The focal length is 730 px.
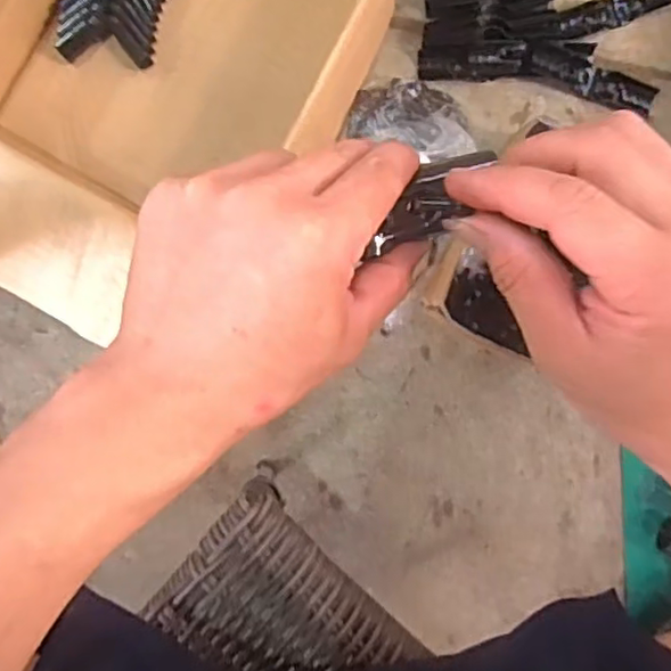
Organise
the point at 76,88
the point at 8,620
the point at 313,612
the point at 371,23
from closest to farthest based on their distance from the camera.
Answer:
1. the point at 8,620
2. the point at 313,612
3. the point at 371,23
4. the point at 76,88

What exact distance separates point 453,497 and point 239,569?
10.78 inches

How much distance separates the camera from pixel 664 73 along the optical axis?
70.0 cm

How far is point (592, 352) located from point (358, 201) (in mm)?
98

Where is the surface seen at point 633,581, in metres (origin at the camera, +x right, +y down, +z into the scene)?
(0.285, 0.231, 0.731)

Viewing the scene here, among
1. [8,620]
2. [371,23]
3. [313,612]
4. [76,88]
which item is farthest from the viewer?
[76,88]

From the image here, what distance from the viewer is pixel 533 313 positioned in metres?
0.27

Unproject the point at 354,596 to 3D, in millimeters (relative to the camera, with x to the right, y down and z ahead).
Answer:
(13, 181, 539)

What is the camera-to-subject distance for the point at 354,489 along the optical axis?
0.73m

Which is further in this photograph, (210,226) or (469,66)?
(469,66)

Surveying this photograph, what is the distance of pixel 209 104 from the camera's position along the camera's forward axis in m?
0.69

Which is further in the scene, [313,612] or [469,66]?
[469,66]

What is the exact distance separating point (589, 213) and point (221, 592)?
0.40 meters

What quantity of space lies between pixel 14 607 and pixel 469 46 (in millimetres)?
620

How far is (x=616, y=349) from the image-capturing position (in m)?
0.25

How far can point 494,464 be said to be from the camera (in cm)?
72.8

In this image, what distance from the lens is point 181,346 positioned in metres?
0.26

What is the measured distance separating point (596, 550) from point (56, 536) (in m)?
0.60

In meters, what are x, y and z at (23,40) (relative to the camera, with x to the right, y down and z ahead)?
(-0.303, -0.286, 0.670)

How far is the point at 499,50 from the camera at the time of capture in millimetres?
682

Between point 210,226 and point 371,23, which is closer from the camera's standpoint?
point 210,226

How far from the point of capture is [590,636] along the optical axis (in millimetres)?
456

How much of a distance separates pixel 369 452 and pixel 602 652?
0.31 metres
